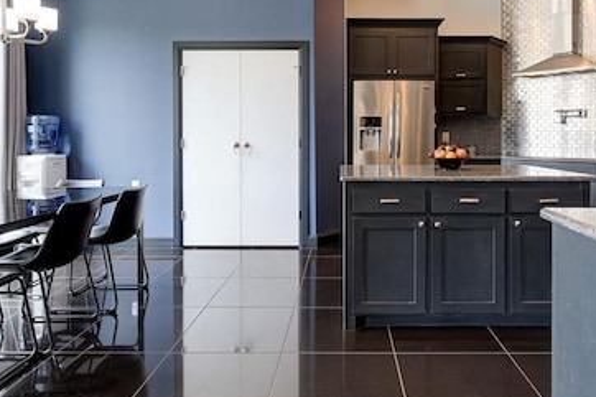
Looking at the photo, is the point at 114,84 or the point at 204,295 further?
the point at 114,84

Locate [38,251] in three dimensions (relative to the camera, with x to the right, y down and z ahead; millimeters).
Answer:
(-1500, 283, 2979)

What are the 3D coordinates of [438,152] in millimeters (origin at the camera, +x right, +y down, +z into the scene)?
(954, -318, 3081)

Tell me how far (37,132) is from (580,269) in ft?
16.2

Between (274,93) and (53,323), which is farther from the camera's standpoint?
(274,93)

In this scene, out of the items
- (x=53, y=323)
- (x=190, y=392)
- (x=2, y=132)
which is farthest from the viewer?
(x=2, y=132)

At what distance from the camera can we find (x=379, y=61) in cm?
536

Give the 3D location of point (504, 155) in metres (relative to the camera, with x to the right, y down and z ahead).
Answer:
(2.72, -0.57, 5.94)

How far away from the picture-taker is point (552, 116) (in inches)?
214

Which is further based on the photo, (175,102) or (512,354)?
(175,102)

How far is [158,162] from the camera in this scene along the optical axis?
16.6 feet

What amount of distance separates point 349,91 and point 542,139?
2496mm

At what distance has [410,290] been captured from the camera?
112 inches

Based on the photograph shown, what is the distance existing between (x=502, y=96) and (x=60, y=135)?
523cm

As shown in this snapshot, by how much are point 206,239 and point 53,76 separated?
2.31 meters

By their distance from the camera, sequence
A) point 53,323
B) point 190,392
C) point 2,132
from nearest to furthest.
point 190,392 → point 53,323 → point 2,132

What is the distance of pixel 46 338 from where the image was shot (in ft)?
9.82

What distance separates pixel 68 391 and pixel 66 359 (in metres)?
0.36

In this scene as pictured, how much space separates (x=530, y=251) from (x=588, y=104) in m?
3.36

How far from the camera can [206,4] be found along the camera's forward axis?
15.6 feet

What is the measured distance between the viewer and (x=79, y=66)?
4.97 metres

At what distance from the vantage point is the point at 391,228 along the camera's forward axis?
2817 millimetres

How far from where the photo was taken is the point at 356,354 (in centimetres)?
261
